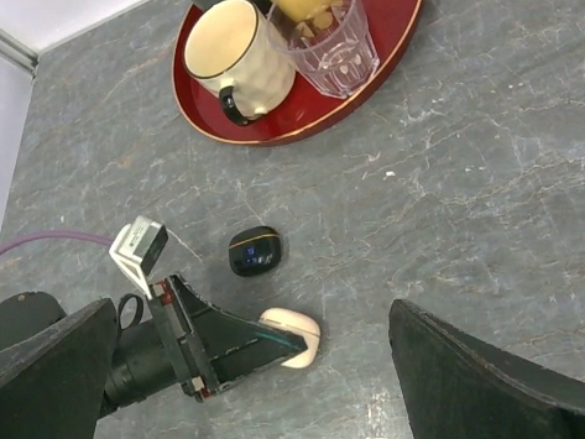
I need the actual distance from the cream-white charging case at (309, 336) to the round red tray at (400, 10), not the on-screen one. (Unit: inches)
12.6 inches

I'm trying to figure out if the round red tray at (400, 10) or the cream-white charging case at (309, 336) is closer to the camera. Which?
The cream-white charging case

Find the real distance, not the image one, between the surface at (317, 266) and the surface at (218, 207). (Unit: inches)
5.5 inches

How far into the scene is the surface at (275, 27), counting from the camera? (Unit: inches)
17.4 inches

